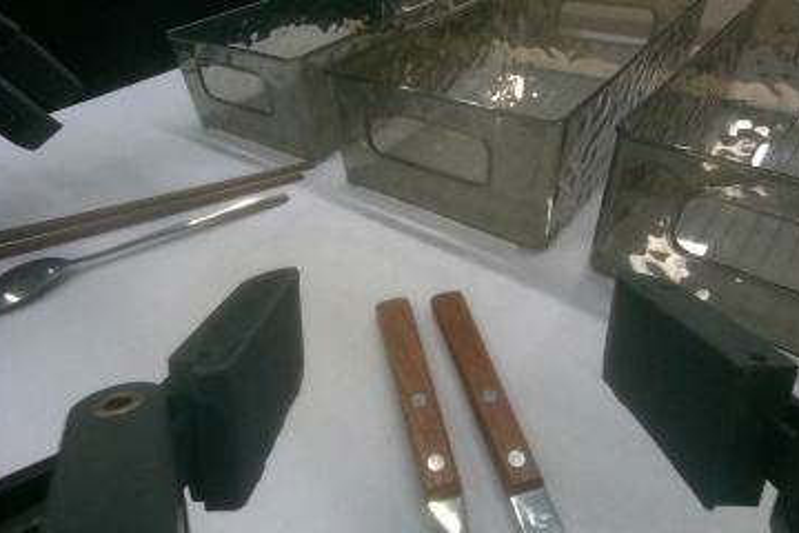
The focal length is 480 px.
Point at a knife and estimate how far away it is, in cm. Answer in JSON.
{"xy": [520, 474], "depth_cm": 16.5}
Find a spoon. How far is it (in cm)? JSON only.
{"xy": [29, 278], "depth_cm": 27.0}
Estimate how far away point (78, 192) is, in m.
0.355
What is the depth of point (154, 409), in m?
0.060
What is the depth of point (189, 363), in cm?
6.4
